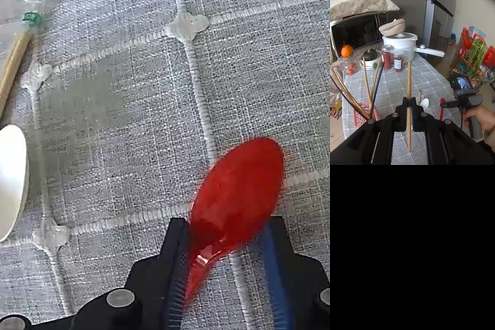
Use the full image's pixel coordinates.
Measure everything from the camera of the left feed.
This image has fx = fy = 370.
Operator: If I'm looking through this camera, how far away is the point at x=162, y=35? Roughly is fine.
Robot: 14 centimetres.
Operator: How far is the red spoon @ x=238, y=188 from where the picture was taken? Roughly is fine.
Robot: 11 centimetres.
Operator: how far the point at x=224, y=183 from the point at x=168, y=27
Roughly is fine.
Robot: 7 centimetres.
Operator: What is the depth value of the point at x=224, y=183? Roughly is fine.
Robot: 11 centimetres.
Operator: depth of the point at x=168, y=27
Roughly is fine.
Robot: 14 centimetres.
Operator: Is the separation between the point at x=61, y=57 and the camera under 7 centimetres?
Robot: No.
